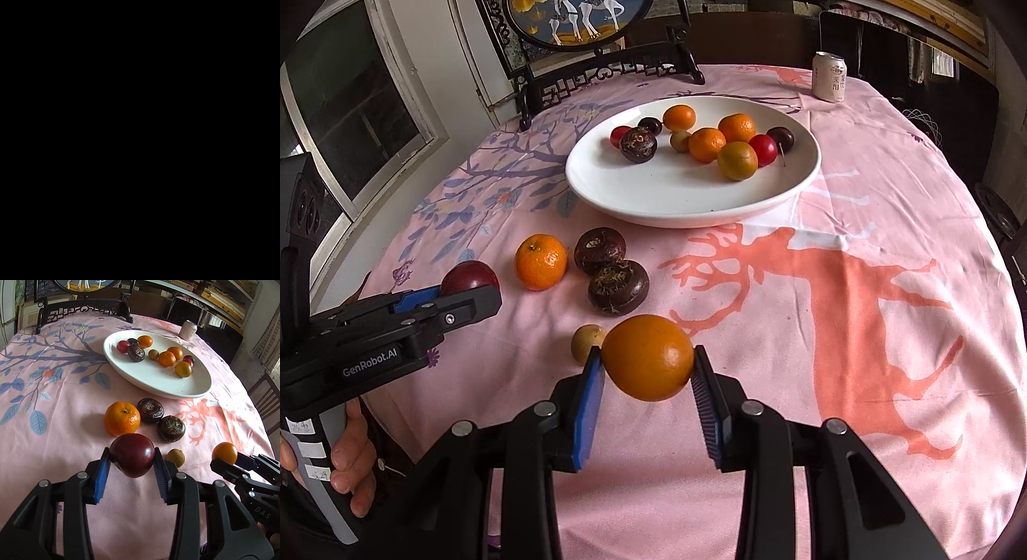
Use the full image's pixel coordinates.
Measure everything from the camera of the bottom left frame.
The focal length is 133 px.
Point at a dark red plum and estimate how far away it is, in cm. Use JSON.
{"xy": [132, 455], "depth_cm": 10.0}
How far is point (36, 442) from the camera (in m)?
0.137
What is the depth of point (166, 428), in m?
0.172
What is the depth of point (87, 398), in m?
0.194
